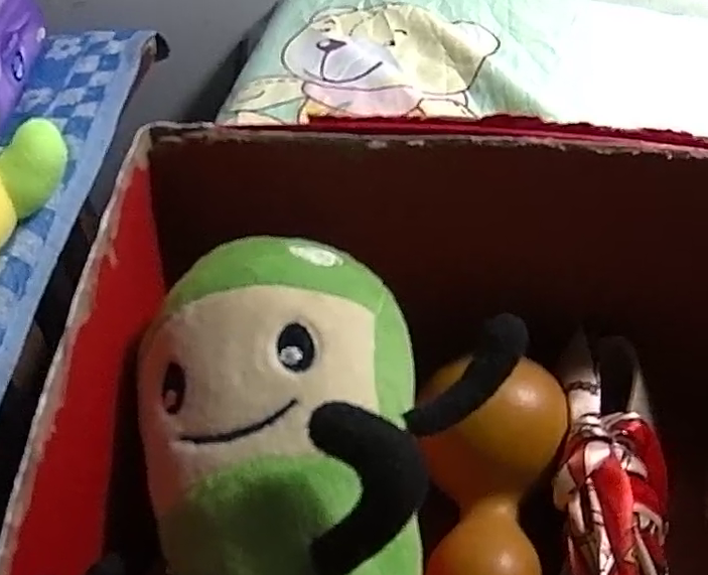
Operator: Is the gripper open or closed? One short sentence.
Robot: I can't tell, because no gripper fingers are clearly visible.
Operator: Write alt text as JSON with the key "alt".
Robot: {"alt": "A smiling green and beige plush toy with black arms in a red box, beside a shiny orange-brown gourd-shaped object"}
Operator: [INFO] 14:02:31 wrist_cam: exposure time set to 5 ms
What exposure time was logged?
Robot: 5 ms
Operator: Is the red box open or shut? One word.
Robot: Open
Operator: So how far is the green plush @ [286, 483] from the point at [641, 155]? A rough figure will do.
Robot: 14 cm
